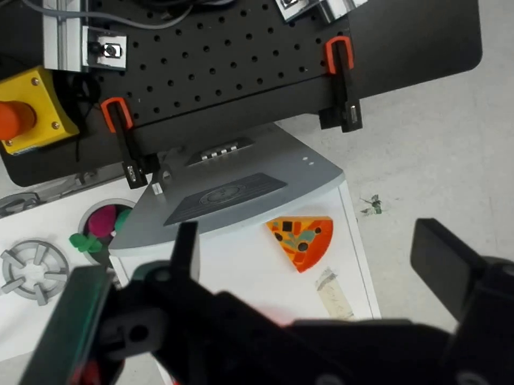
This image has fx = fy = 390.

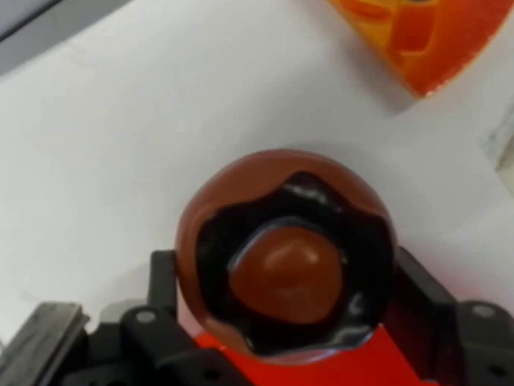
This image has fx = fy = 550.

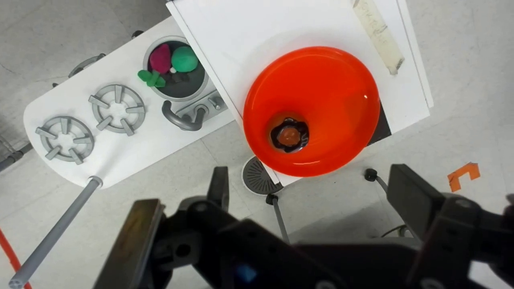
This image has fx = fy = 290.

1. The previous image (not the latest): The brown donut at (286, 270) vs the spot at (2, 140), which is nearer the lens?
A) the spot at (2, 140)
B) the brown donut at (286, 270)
B
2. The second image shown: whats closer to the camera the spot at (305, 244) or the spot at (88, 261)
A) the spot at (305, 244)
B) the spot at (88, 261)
A
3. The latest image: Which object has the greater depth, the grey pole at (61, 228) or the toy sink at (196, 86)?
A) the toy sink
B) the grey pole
A
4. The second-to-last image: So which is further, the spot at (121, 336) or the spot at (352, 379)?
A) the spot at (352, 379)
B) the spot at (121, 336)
A
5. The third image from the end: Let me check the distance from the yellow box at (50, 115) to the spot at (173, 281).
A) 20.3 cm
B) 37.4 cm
B
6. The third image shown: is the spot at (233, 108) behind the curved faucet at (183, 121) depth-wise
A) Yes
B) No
B
